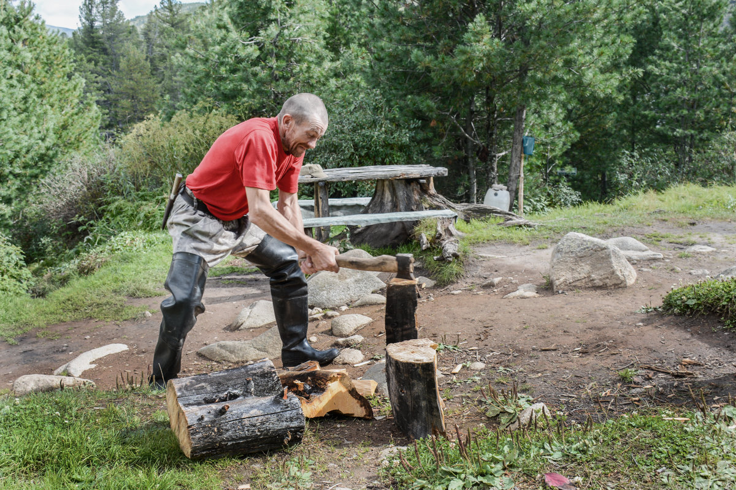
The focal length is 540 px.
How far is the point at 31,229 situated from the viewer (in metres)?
12.1

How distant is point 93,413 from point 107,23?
59028 mm

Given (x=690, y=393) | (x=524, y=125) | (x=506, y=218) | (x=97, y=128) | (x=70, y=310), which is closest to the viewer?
(x=690, y=393)

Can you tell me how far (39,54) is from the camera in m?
14.1

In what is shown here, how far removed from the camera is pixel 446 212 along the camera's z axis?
23.1 feet

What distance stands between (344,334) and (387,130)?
832cm

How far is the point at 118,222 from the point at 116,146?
4.23 meters

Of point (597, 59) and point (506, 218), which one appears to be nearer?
point (506, 218)

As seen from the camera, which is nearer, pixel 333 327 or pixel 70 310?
pixel 333 327

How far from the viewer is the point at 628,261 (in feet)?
17.3

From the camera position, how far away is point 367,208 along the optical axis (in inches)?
340

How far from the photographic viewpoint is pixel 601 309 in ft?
14.3

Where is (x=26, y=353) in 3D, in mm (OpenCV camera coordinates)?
(-3241, 1034, 5152)

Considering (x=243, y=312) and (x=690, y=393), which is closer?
(x=690, y=393)

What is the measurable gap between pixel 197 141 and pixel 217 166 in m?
8.90

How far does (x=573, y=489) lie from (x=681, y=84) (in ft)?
60.2

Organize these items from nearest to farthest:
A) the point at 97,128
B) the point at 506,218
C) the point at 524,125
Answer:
the point at 506,218 < the point at 524,125 < the point at 97,128

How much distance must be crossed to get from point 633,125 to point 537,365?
62.2 feet

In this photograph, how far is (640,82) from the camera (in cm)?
1898

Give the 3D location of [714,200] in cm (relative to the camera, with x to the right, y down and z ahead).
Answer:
(584, -75, 913)

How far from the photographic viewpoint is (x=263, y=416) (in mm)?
2564

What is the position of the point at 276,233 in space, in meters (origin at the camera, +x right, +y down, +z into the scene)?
(-0.55, -0.07, 3.28)

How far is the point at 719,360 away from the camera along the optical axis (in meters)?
3.14
